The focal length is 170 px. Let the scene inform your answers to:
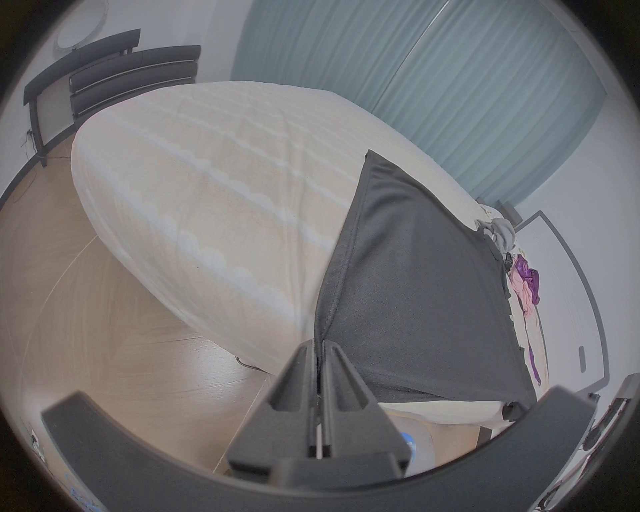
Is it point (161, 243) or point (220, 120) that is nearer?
point (161, 243)

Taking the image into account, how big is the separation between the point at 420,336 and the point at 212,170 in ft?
0.941

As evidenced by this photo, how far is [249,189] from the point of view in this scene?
168 mm

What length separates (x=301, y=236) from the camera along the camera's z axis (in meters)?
0.166

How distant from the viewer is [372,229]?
0.677 ft

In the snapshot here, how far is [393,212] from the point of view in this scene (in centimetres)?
24.5

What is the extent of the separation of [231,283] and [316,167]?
20.5 cm

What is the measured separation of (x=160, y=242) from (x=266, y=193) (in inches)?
4.55

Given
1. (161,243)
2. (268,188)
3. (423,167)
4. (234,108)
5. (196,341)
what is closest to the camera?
(161,243)

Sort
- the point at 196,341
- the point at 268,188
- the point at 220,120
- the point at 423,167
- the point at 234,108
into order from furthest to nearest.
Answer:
the point at 423,167
the point at 196,341
the point at 234,108
the point at 220,120
the point at 268,188

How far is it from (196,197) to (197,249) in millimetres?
55

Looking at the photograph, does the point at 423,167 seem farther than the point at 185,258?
Yes

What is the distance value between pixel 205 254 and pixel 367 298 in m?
0.147

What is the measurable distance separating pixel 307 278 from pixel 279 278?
25 millimetres

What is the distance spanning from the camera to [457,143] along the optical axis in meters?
1.068

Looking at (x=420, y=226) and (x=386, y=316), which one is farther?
(x=420, y=226)

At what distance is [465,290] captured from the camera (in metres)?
0.233

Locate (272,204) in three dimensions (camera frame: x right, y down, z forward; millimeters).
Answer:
(-49, -54, 171)

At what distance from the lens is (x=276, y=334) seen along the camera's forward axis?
0.133m

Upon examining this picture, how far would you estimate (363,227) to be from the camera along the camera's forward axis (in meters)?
0.202

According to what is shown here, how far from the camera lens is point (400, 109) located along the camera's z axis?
1.090 metres

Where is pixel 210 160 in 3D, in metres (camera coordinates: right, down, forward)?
(-0.128, -0.113, 0.166)

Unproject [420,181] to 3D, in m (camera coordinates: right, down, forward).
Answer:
(0.303, -0.223, 0.448)
